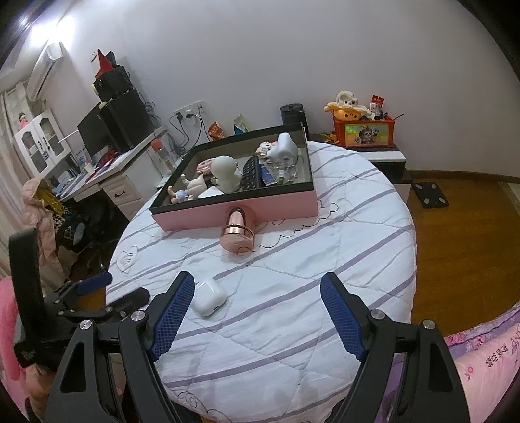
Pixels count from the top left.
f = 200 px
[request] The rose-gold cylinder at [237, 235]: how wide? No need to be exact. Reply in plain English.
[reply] Looks like 42 millimetres.
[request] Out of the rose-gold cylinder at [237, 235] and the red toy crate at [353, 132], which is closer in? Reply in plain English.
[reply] The rose-gold cylinder, it seems.
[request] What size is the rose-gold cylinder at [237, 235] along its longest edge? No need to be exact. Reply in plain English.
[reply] 66 millimetres, roughly.
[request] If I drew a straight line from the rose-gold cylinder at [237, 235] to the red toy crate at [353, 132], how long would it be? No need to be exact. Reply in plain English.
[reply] 955 millimetres or so.
